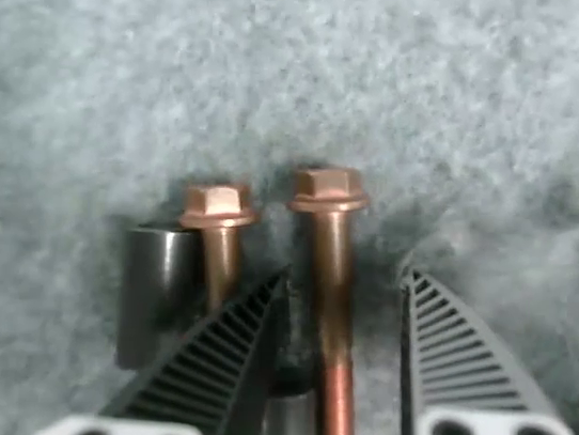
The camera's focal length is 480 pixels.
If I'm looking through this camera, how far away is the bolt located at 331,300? 11.1cm
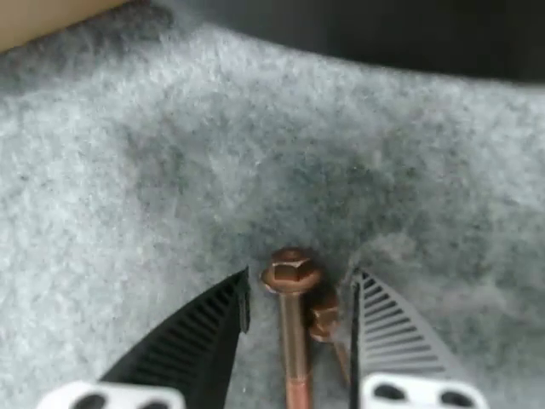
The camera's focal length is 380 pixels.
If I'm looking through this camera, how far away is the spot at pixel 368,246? 12.2cm
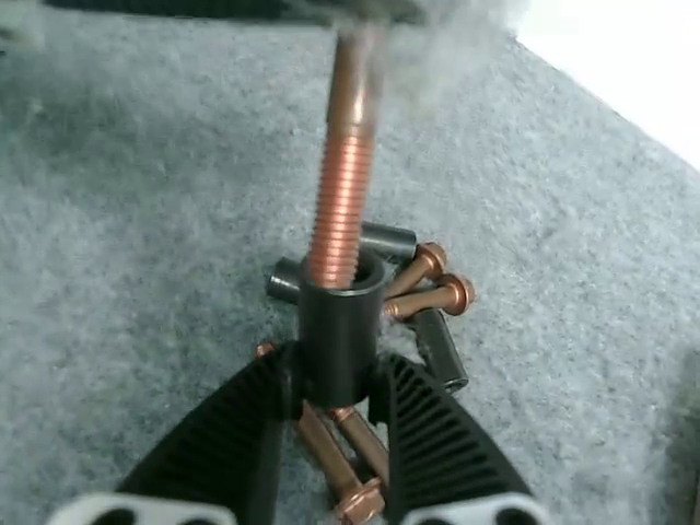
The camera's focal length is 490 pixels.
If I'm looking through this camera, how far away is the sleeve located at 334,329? 10.9cm
